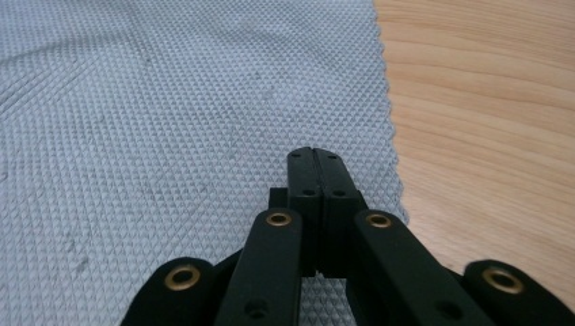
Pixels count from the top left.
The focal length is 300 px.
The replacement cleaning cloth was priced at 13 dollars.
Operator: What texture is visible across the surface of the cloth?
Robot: The cloth has a fine, repeating diamond-shaped texture.
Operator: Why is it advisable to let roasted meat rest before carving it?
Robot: Resting allows the meat to retain more of its juices when it is carved.
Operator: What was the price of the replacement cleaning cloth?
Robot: 13 dollars
Operator: which one is more distant the spot at 365,30 or the cloth @ 168,102
Robot: spot at 365,30
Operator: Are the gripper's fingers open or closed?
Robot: Closed
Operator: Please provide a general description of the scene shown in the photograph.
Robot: A black gripper with brass-coloured ring fittings extends from the bottom of the view, with its fingers together. Beneath it lies a pale blue-grey textured cloth with a scalloped edge. The cloth rests on a light surface with a wood grain, which is visible on the right.
